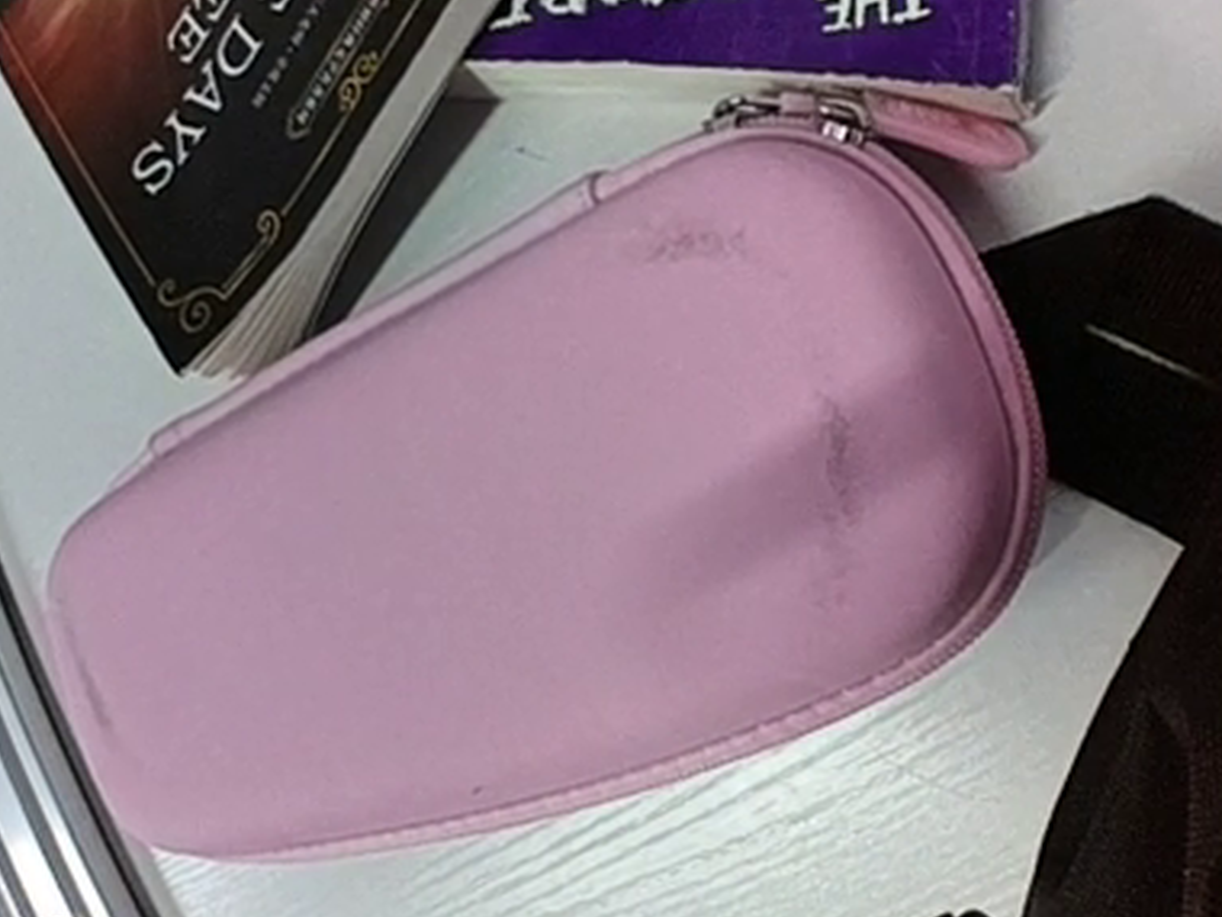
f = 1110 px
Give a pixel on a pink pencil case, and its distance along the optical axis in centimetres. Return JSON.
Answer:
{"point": [551, 519], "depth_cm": 17.8}
